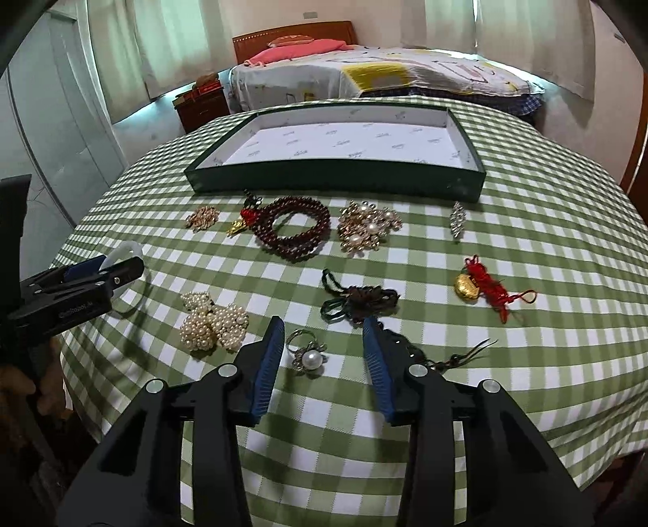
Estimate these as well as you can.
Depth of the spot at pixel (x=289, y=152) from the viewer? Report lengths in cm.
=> That's 30.8 centimetres.
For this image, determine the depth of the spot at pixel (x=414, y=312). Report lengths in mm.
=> 144 millimetres from the camera.
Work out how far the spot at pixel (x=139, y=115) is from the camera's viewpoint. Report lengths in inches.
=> Depth: 63.4 inches.
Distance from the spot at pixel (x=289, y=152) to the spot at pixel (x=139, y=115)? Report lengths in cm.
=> approx 252.8 centimetres
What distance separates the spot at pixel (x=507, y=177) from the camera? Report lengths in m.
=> That's 0.225 metres.
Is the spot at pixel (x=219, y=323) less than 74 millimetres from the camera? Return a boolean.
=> false
